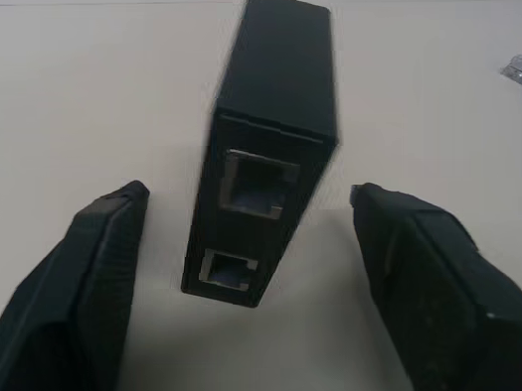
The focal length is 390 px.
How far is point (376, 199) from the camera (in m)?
0.084
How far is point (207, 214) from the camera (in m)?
0.070
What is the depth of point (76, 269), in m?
0.062
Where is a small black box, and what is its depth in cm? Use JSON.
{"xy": [272, 138], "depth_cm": 6.1}
